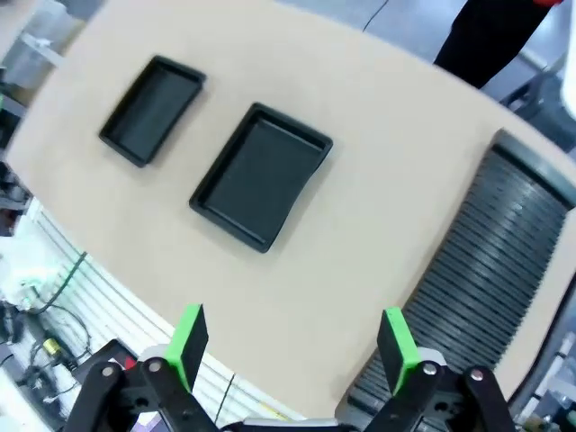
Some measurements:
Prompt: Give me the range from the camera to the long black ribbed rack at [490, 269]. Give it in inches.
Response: I'd say 15.5 inches.

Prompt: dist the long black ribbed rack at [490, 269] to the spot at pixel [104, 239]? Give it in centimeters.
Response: 62.6 centimeters or so.

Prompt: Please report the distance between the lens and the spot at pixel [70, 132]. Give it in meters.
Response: 0.557 meters from the camera.

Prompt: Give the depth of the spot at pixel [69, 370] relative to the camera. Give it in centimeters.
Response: It's roughly 62.9 centimeters from the lens.

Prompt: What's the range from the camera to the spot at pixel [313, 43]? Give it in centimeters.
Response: Around 49.7 centimeters.

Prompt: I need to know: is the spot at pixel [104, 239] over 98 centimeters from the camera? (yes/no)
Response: No.

